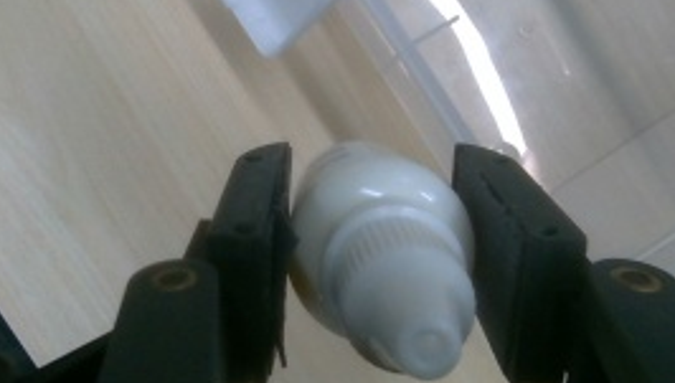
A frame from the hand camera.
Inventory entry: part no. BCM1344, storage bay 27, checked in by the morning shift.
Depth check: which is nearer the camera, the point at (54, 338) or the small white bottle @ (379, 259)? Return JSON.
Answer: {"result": "small white bottle @ (379, 259)"}
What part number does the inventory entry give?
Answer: BCM1344
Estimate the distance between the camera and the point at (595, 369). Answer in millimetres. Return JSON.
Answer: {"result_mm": 70}
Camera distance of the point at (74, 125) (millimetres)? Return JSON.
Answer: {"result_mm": 254}
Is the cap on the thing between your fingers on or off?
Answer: The cap is on.
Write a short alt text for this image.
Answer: A small white bottle with a ridged cap sits between two dark gripper fingers above a pale wood-grain surface.
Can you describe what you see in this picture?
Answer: I see a small white bottle between my two black gripper fingers, with a light wood-grain surface below and a clear plastic object at the upper right.
